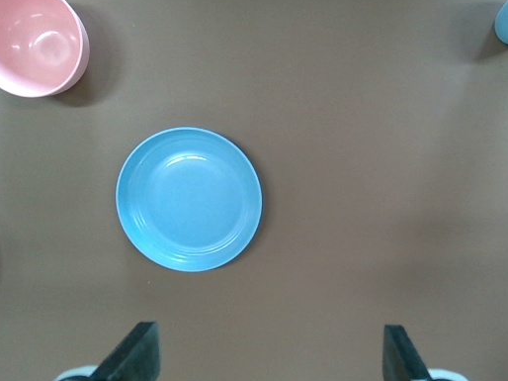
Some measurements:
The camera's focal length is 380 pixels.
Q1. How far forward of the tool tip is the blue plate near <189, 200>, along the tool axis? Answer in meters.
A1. 0.376 m

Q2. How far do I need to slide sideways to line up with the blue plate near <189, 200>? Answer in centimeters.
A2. 14.1 cm to the left

